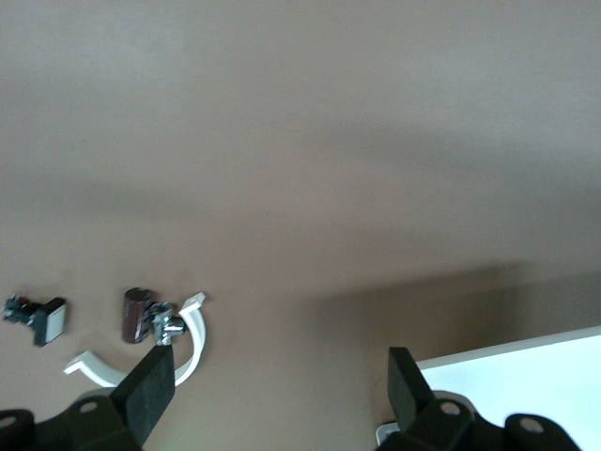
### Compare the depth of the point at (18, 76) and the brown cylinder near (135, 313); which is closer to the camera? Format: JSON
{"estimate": "point at (18, 76)"}

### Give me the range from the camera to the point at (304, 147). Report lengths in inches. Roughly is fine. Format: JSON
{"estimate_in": 15}

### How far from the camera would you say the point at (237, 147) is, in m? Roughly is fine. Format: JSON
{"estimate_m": 0.38}

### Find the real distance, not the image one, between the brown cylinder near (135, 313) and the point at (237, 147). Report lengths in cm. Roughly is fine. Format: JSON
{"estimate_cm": 22}

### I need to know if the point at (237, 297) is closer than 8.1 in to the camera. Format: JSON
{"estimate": false}

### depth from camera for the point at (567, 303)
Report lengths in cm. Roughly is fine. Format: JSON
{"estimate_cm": 47}

